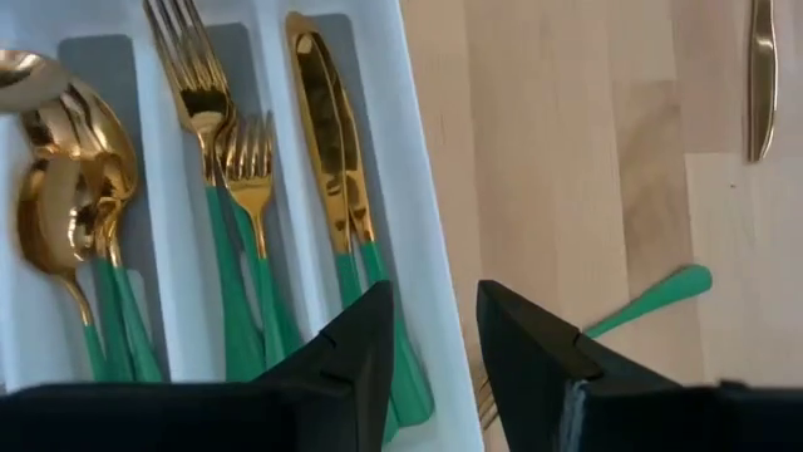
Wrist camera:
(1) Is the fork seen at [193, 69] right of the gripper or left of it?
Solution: Relative to my fingers, the fork seen at [193, 69] is on my left.
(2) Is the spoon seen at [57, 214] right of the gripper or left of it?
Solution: Relative to my fingers, the spoon seen at [57, 214] is on my left.
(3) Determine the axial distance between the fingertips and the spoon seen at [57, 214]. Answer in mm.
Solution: The remaining forward travel before the fingers are even with the spoon seen at [57, 214] is 75 millimeters.
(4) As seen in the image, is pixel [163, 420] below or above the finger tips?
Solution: In the image, pixel [163, 420] is below the finger tips.
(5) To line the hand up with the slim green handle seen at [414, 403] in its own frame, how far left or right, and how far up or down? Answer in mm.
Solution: The in-plane displacement from the gripper axis to the slim green handle seen at [414, 403] amounts to 3 millimeters left and 110 millimeters down.
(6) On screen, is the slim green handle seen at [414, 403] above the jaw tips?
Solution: No.
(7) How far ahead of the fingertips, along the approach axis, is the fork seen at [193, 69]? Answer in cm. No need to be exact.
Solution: Measured along the approach axis, the fingertips are short of the fork seen at [193, 69] by 12 centimeters.
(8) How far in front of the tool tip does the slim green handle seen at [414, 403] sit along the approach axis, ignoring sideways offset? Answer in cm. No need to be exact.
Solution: The gripper's remaining advance to be level with the slim green handle seen at [414, 403] is 8 centimeters.
